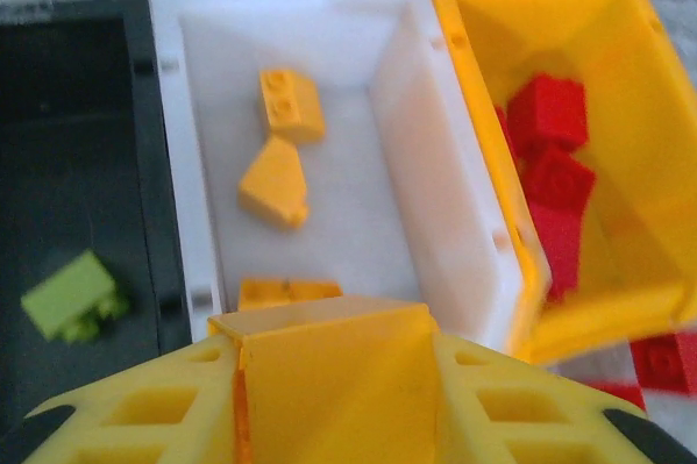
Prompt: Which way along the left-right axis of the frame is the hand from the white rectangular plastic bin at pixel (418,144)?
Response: Left

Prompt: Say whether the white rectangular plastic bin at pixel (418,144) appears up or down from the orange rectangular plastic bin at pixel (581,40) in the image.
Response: Down

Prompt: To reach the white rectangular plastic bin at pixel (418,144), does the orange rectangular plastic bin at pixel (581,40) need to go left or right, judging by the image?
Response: Left

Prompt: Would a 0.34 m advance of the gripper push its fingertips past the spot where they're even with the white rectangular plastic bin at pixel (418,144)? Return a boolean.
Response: True

